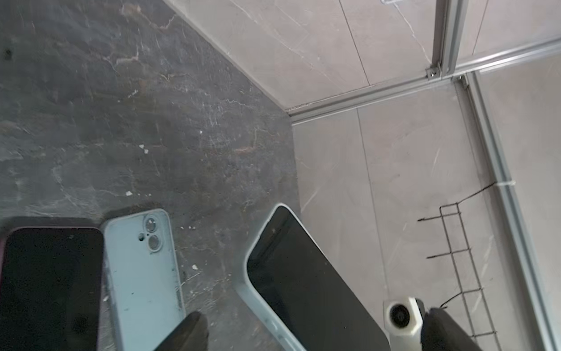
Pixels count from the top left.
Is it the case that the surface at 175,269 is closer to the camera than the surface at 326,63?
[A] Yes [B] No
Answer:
[A] Yes
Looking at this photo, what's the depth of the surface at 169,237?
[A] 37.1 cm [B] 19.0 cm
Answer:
[A] 37.1 cm
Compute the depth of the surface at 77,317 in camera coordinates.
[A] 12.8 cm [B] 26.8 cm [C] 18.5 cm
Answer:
[B] 26.8 cm
